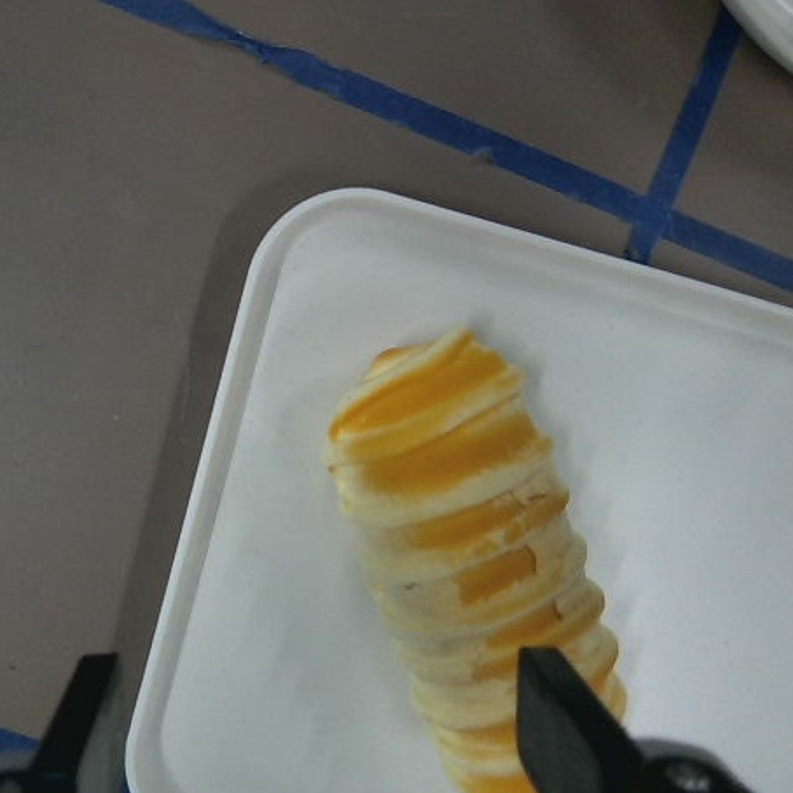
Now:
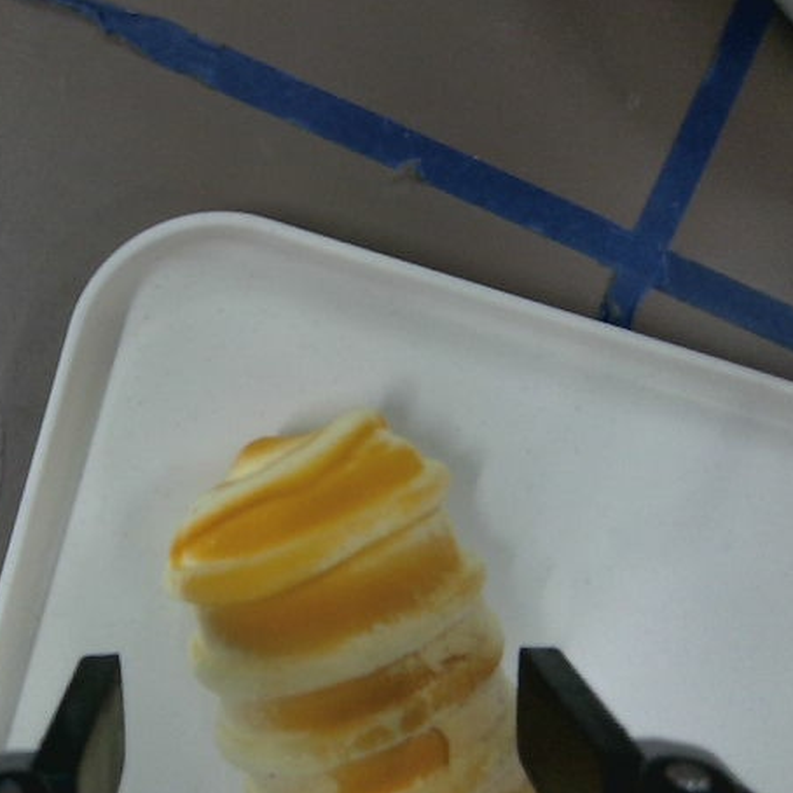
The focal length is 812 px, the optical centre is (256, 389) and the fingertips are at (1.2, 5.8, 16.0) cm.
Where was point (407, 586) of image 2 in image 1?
[502, 444]
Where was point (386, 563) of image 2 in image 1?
[487, 428]
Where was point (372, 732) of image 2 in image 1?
[485, 545]
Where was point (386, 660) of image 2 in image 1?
[491, 494]
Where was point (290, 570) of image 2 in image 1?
[423, 432]
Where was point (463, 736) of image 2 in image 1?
[545, 553]
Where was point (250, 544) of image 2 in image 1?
[393, 416]
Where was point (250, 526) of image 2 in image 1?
[392, 404]
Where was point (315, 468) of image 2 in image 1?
[434, 363]
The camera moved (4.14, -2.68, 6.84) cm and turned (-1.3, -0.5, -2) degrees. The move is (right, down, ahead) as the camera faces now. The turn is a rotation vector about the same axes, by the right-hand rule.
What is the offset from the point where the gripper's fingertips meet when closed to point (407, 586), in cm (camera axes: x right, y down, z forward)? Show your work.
In image 1: (502, 444)
Lens distortion: small
Corrected for the turn = (502, 444) rotated by (1.3, 0.5, 2) degrees = (508, 434)
Parallax in y = 434 − 586 = -152 px
Pixels from centre = 434 − 389 = 45 px
Depth = (focal length × move down − pixels from centre × move ahead) ÷ parallax = (812 × (-2.68) − 45 × 6.84) ÷ (-152) = (-2176.16 − 307.8) ÷ (-152) = -2483.96 ÷ (-152) = 16.3 cm
Right of the camera = (x − centre x) × depth ÷ focal length = (407 − 256) × 16.3 ÷ 812 = 3.0 cm
Down from the camera = (y − centre y) × depth ÷ focal length = (586 − 389) × 16.3 ÷ 812 = 4.0 cm
From the fingertips = (right, down, depth) − fingertips = (3.0, 4.0, 16.3) − (1.2, 5.8, 16.0) = (1.8, -1.8, 0.3) cm
Would the fingertips close on that exact spot? maybe
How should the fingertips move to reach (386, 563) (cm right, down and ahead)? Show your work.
In image 1: (487, 428)
Lens distortion: small
Corrected for the turn = (487, 428) rotated by (1.3, 0.5, 2) degrees = (493, 418)
Parallax in y = 418 − 563 = -145 px
Pixels from centre = 418 − 389 = 29 px
Depth = (focal length × move down − pixels from centre × move ahead) ÷ parallax = (812 × (-2.68) − 29 × 6.84) ÷ (-145) = (-2176.16 − 198.36) ÷ (-145) = -2374.52 ÷ (-145) = 16.4 cm
Right of the camera = (x − centre x) × depth ÷ focal length = (386 − 256) × 16.4 ÷ 812 = 2.6 cm
Down from the camera = (y − centre y) × depth ÷ focal length = (563 − 389) × 16.4 ÷ 812 = 3.5 cm
From the fingertips = (right, down, depth) − fingertips = (2.6, 3.5, 16.4) − (1.2, 5.8, 16.0) = (1.4, -2.3, 0.4) cm
Would the fingertips close on that exact spot? no
